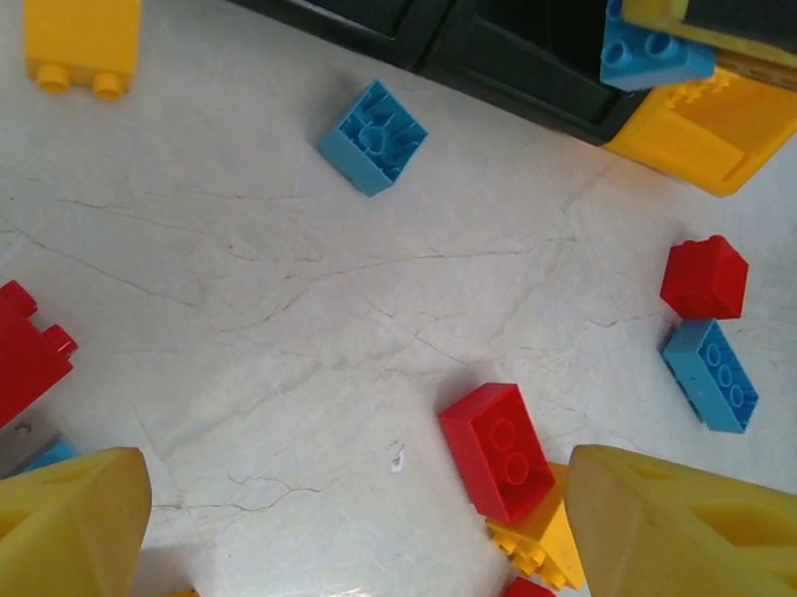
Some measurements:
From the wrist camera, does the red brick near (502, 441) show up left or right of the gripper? right
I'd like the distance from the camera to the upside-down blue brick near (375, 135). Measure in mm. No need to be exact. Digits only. 226
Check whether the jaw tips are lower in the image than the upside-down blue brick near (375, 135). yes
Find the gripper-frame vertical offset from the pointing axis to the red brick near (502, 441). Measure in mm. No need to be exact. down by 90
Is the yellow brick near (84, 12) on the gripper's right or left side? left
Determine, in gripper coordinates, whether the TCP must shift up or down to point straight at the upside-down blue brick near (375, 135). up
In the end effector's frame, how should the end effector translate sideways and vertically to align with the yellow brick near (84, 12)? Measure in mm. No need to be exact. left by 81; up by 73
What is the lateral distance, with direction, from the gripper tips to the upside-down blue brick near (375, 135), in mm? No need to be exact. right by 10
